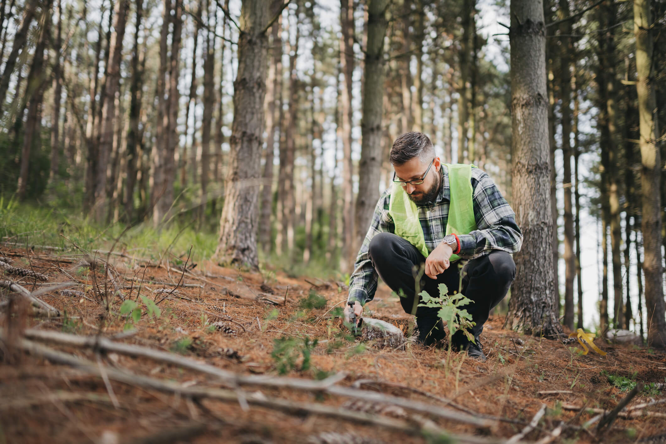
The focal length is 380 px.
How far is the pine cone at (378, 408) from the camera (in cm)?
141.7
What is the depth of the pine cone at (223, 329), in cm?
227.3
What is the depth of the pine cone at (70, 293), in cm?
248.0
